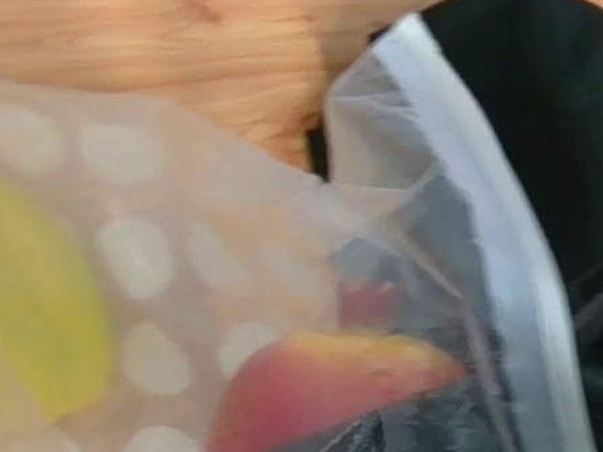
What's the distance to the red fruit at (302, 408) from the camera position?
Depth: 20.3 cm.

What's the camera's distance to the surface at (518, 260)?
15.7 cm.

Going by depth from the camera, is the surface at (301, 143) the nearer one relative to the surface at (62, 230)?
no

